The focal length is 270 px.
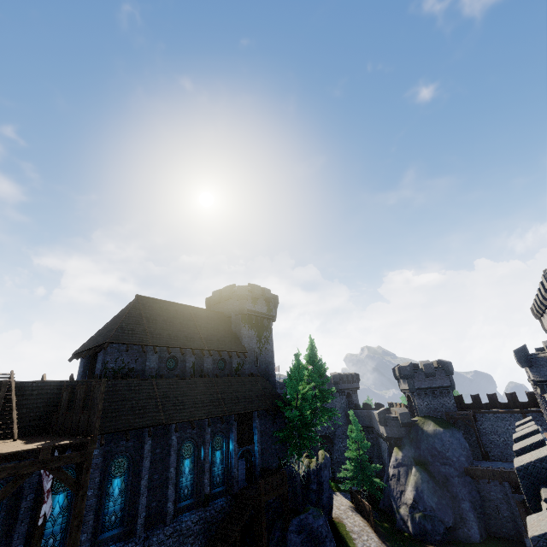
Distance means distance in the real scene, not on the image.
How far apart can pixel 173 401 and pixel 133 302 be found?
10.3m

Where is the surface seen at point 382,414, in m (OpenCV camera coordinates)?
(15.70, 20.26, 39.41)

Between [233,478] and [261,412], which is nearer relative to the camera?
[233,478]

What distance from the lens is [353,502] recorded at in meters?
34.6

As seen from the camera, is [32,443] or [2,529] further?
[2,529]

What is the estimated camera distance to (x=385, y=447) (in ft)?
138

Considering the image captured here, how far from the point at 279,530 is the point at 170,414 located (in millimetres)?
13124

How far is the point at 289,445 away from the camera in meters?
63.2

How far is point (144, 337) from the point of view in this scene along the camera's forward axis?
78.2 ft

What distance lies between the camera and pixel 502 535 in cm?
2766

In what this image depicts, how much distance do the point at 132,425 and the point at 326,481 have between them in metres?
21.2

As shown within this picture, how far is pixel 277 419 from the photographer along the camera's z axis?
2928cm

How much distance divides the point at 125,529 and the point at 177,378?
9.57 m

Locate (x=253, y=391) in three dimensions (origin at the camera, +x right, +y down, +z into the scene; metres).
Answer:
(-2.11, 12.32, 28.67)

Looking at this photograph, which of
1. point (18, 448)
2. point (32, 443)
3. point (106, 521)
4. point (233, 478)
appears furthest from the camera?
point (233, 478)

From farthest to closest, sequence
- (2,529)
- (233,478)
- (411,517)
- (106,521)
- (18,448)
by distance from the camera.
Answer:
(411,517) → (233,478) → (106,521) → (2,529) → (18,448)

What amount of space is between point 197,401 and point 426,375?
104ft

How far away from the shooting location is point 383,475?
44594 mm

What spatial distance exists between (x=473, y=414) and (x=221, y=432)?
110ft

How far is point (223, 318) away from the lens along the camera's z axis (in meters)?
34.9

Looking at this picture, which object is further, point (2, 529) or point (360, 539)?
point (360, 539)

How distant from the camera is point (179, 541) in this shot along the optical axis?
17953 millimetres

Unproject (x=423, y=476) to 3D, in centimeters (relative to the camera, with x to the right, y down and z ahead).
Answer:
(1720, 2327, 3136)
